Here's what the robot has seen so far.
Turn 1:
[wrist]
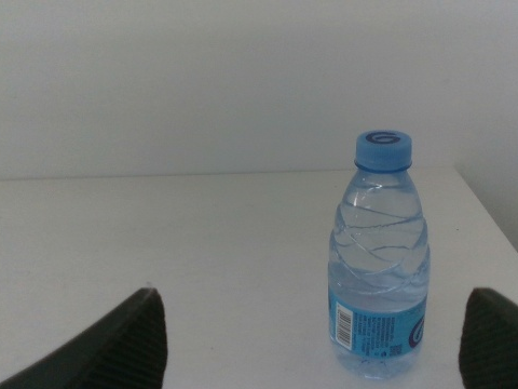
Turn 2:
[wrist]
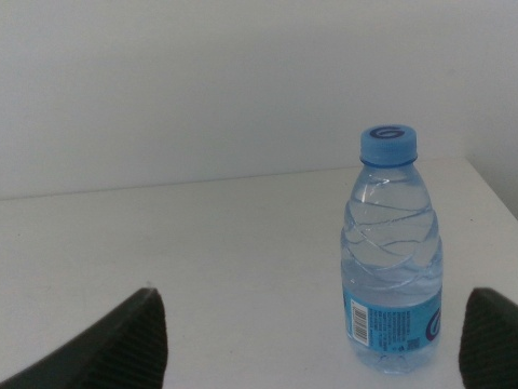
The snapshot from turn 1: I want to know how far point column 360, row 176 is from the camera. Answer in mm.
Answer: 269 mm.
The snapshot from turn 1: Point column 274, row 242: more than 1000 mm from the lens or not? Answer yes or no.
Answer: No.
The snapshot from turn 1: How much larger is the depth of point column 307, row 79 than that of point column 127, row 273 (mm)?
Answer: 132 mm.
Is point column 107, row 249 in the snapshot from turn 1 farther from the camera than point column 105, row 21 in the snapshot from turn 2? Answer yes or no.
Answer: No.
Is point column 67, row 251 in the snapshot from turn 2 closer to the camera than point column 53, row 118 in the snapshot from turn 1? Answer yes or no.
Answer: Yes.
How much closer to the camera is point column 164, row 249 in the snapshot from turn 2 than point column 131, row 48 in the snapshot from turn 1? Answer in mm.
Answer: 78 mm.
